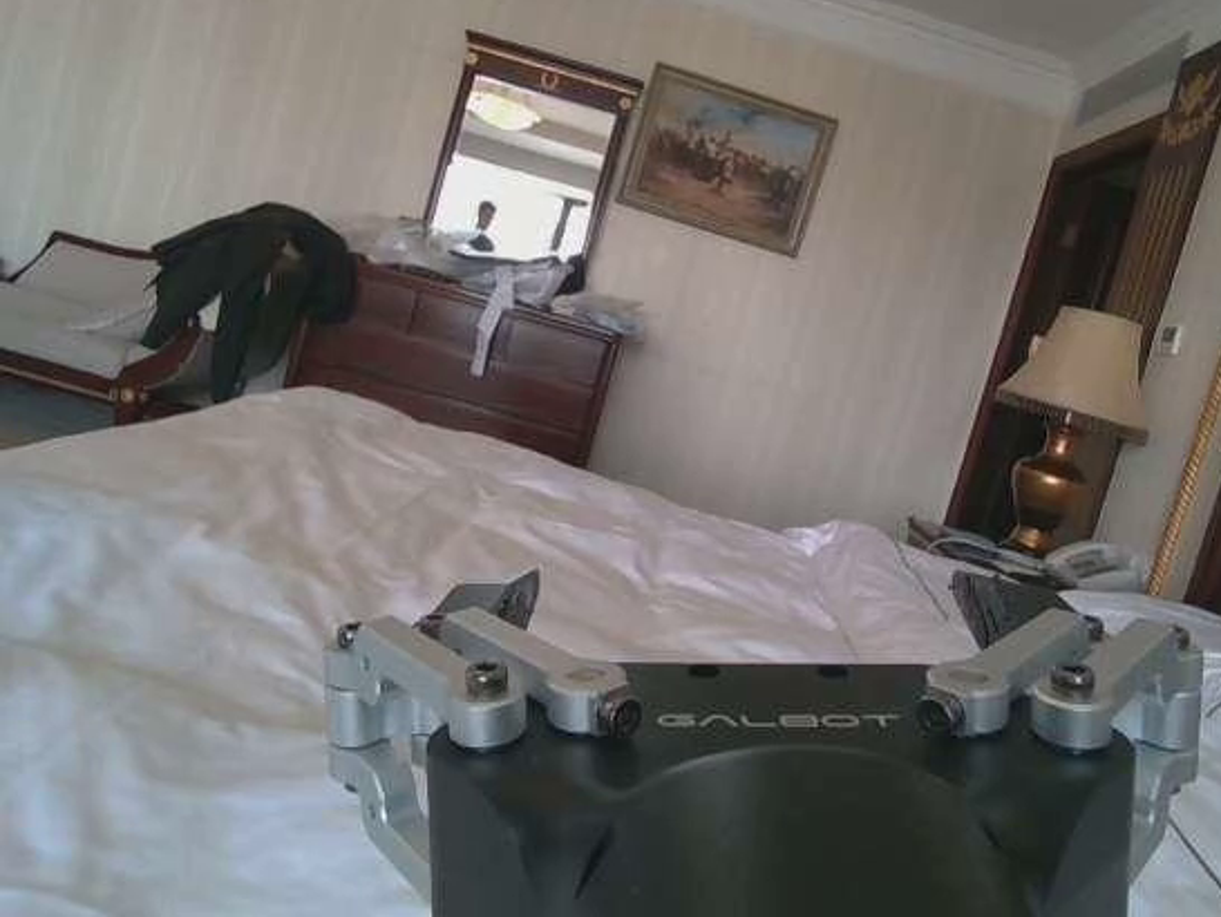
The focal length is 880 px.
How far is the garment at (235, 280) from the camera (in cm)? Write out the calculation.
Actual span ≈ 50.4 cm
Opposite edges: (198, 226), (283, 350)
Apparent span = sqrt((283 - 198)^2 + (350 - 226)^2) = 150 px
Depth = focal length * actual span / apparent span = 880 * 50.4 / 150 = 295.7 cm
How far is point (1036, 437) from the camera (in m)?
3.74
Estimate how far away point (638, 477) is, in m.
3.85
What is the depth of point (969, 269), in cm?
386.0
